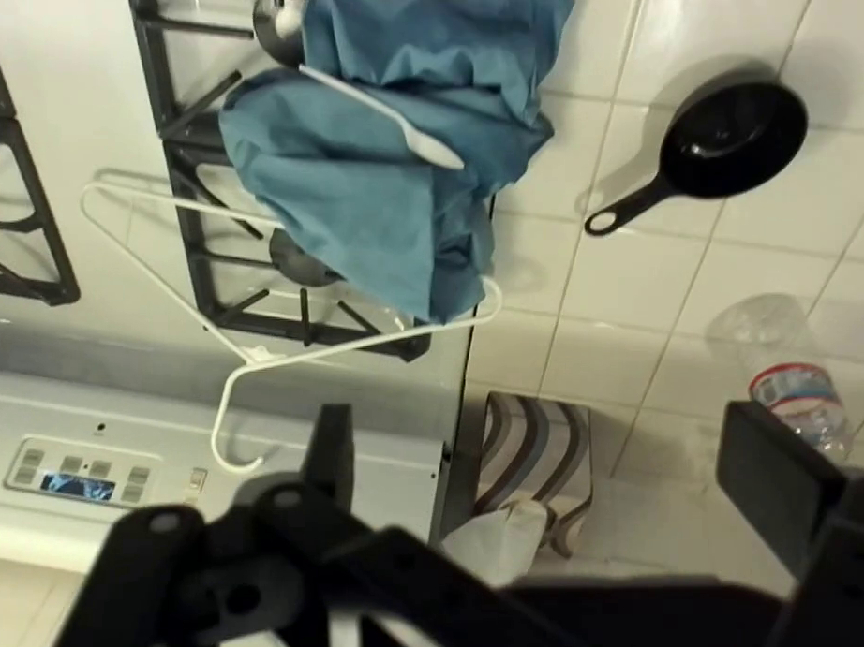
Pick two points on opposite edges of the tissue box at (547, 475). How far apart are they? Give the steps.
True span ≈ 11.2 cm
Endpoints: (479, 468), (591, 481)
Span in pixels = sqrt((591 - 479)^2 + (481 - 468)^2) = 113 px
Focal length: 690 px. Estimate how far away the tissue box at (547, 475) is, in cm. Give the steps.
Depth = focal length * true span / span in pixels = 690 * 11.2 / 113 = 68.4 cm
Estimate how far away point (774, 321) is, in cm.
61.8
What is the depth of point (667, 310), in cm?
65.9
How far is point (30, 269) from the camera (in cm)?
78.7
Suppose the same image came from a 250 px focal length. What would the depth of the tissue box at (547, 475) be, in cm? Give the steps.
Depth = focal length * true span / span in pixels = 250 * 11.2 / 113 = 24.8 cm
